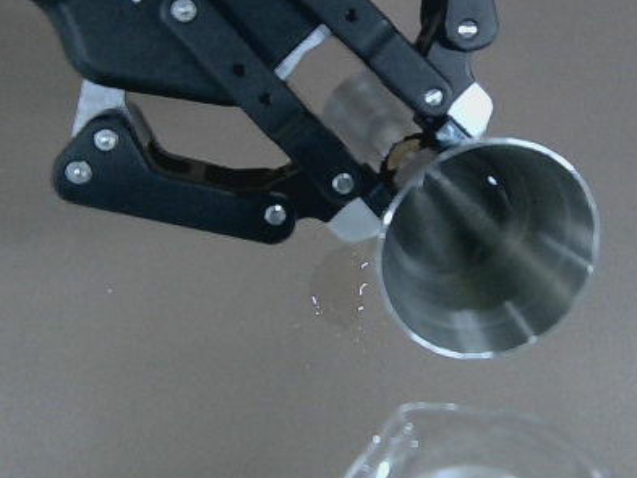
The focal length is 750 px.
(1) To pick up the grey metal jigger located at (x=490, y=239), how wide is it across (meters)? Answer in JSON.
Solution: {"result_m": 0.048}
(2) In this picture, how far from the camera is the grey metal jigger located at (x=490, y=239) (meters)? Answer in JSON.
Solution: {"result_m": 0.181}
